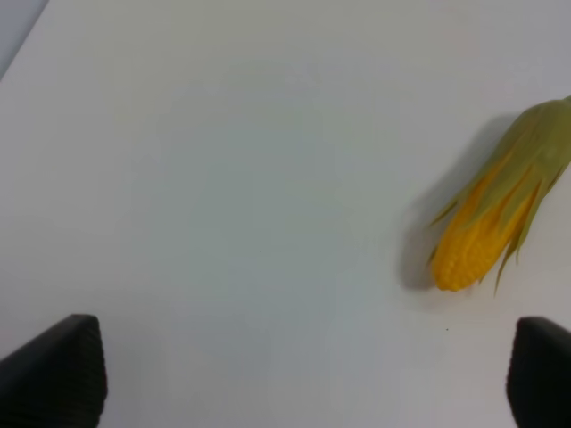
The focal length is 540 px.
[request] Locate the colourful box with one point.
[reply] can't see any colourful box
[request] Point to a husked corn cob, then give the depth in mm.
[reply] (495, 215), 334 millimetres
